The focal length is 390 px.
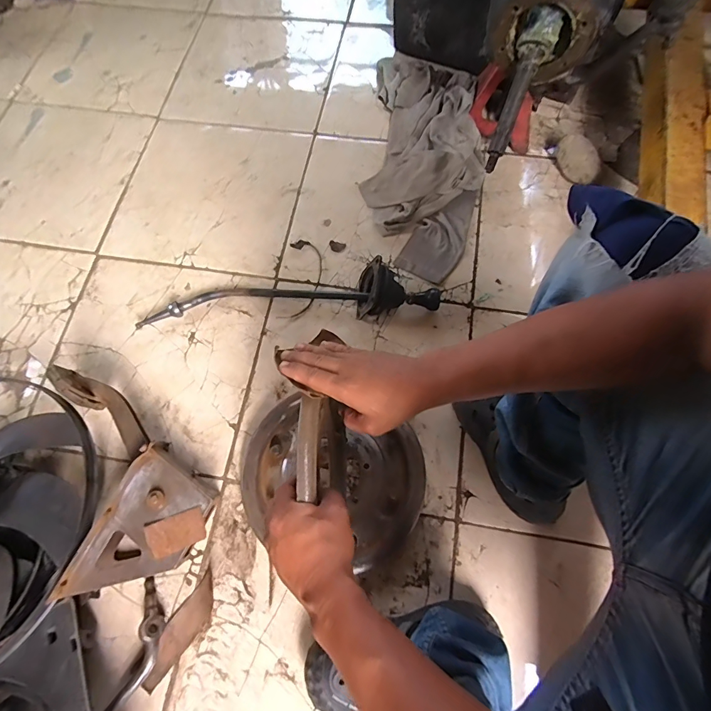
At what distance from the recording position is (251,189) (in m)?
0.878

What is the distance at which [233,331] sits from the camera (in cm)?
77.9

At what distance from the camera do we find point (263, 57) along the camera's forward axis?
100.1cm

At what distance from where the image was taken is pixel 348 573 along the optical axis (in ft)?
1.075

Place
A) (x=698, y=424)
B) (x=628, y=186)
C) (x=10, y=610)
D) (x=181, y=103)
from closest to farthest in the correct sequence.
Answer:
(x=698, y=424) → (x=10, y=610) → (x=628, y=186) → (x=181, y=103)

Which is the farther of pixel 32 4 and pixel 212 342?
pixel 32 4

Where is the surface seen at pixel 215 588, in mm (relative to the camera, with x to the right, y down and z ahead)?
(-226, 375, 632)

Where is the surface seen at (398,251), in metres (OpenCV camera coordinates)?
(0.090, -0.219, 0.825)

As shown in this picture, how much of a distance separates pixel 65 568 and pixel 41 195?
76.3 cm

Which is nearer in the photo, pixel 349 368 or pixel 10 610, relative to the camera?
pixel 349 368

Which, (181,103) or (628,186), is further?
(181,103)

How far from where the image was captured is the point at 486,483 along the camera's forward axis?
26.28 inches

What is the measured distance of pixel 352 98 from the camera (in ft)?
3.127

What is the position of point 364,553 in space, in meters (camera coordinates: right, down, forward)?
(0.014, 0.312, 0.620)

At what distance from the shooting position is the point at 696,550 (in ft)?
1.060

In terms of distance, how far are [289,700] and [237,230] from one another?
0.838 meters

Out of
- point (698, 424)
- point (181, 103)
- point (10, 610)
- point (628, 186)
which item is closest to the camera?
point (698, 424)

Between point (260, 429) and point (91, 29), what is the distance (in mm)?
1116

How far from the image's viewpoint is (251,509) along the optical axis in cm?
63.8

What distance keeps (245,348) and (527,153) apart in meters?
0.756

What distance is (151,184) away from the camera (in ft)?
2.892

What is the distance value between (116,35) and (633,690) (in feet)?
4.925

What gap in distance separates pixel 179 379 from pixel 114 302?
216 millimetres
